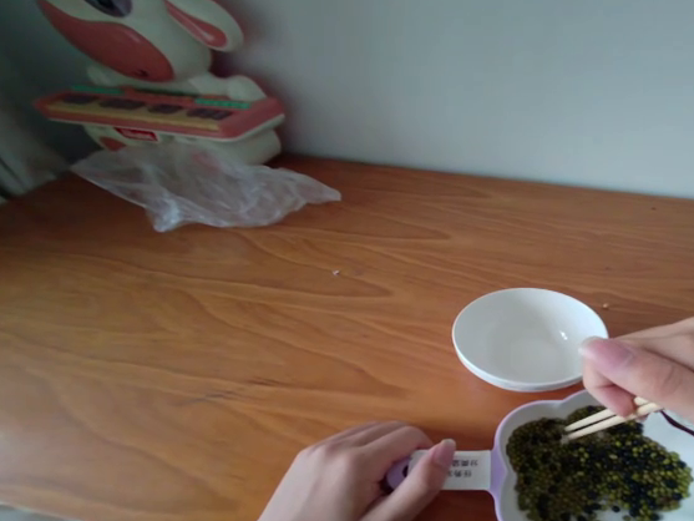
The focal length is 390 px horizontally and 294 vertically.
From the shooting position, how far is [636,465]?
184 millimetres

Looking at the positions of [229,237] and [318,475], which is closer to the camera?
[318,475]

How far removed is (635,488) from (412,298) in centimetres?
28.5

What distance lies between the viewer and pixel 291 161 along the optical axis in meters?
0.724

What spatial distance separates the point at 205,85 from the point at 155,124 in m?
0.091

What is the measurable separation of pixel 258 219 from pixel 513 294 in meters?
0.352

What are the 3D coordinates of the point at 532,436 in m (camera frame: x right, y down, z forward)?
(0.122, 0.161, 0.226)

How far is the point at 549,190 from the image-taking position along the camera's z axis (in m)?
0.525

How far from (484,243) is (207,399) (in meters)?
0.333

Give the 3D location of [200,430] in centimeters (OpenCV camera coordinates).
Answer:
(-10.8, 16.9, 32.0)

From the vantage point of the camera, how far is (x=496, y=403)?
0.267m

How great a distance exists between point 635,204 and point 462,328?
0.370 metres

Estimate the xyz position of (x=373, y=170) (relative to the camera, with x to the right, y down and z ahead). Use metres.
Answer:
(0.048, -0.178, 0.663)

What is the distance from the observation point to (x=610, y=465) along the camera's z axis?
19.0 centimetres

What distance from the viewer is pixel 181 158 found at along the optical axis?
2.030ft

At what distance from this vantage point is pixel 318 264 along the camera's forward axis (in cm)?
47.2

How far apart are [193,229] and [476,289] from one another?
35.8cm

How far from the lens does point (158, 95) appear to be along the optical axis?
657 millimetres

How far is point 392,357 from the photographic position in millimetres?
332
